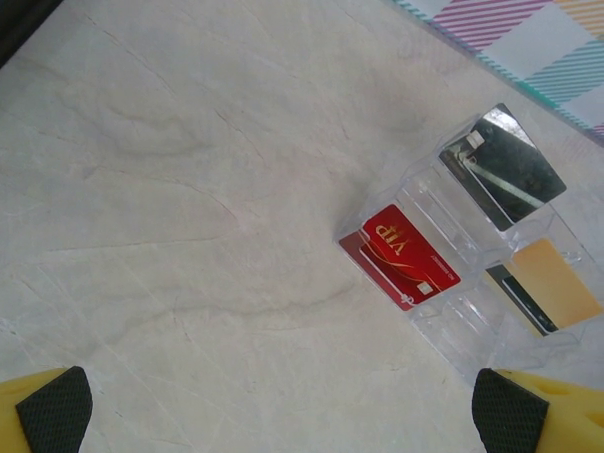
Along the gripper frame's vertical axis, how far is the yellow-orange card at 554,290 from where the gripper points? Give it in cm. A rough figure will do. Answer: 10 cm down
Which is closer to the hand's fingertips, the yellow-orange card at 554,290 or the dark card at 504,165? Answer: the dark card
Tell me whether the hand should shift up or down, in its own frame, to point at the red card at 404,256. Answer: down
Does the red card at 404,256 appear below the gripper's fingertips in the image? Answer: no
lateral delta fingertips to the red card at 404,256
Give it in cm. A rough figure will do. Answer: 10 cm to the right
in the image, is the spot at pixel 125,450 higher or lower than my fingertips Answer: lower
